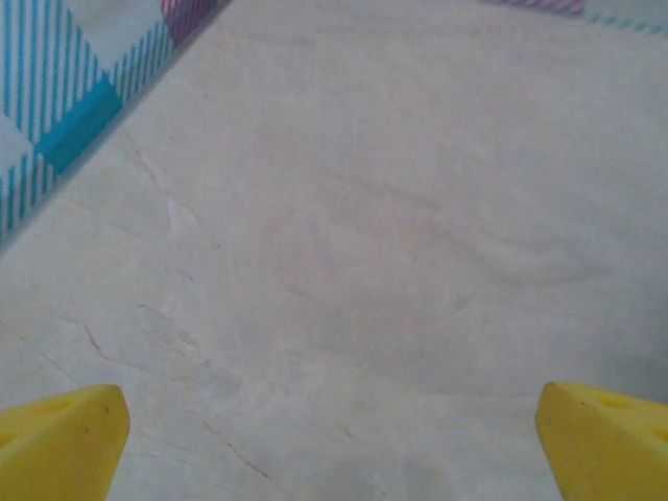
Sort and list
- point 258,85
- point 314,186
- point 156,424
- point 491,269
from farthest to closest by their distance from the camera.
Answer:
1. point 258,85
2. point 314,186
3. point 491,269
4. point 156,424

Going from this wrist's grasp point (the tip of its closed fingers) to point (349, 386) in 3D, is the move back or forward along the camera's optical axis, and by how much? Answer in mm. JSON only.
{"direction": "forward", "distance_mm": 105}

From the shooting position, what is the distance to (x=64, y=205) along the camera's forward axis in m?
0.259

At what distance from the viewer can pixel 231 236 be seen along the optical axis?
0.798 ft

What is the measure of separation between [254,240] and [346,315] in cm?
7.1

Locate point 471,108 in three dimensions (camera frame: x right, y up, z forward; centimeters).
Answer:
(10.2, 10.3, 29.1)

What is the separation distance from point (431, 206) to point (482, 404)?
0.116 meters

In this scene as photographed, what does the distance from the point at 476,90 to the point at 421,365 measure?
21.1cm

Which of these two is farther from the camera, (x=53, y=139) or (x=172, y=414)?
(x=53, y=139)

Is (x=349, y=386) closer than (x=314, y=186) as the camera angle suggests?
Yes

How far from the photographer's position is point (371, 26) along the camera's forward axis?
34.5cm

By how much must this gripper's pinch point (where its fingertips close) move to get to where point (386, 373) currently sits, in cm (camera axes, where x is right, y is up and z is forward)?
(2.8, -2.4, 10.8)

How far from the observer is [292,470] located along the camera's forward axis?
181mm

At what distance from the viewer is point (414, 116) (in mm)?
288

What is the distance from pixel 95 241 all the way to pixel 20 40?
0.155 m

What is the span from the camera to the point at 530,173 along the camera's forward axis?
0.260m

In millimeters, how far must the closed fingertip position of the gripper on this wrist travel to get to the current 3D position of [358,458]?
107

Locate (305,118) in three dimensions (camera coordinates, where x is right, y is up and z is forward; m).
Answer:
(-0.016, 0.095, 0.291)

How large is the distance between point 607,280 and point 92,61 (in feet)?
1.304

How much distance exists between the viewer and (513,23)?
341 mm

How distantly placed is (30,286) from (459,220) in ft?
0.823

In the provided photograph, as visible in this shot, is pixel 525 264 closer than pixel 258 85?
Yes

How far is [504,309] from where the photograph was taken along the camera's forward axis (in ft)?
0.706

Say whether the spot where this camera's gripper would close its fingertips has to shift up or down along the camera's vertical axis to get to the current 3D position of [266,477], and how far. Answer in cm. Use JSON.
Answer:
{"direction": "down", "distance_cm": 6.4}

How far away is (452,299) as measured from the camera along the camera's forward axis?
219 millimetres

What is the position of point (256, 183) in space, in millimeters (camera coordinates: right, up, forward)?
(-46, 44, 263)

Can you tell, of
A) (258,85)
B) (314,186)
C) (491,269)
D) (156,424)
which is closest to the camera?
(156,424)
